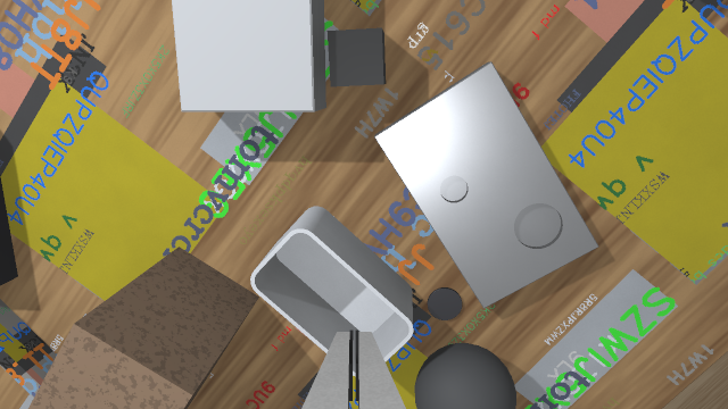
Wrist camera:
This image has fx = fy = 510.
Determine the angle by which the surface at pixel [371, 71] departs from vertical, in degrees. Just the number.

90

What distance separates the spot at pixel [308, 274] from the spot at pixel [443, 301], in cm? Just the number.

8.2

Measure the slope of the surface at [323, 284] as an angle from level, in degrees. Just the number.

0

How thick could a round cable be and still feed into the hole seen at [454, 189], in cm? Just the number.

1.5

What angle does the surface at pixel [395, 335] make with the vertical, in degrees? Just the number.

0

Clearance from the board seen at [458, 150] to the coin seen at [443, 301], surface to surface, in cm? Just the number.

0.9

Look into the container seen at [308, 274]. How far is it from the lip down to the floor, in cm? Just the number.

4.5

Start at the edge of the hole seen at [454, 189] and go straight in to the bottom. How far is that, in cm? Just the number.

0.5

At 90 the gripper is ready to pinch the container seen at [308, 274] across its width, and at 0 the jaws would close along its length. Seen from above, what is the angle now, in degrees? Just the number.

42

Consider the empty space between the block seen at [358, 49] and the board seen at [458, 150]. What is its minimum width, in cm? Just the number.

2.0

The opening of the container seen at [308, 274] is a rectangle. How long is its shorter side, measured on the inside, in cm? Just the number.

4.1

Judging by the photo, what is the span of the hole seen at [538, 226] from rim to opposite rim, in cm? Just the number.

2.6

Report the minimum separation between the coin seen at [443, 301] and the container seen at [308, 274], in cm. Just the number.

1.0

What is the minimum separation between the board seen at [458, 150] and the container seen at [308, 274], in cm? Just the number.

3.2

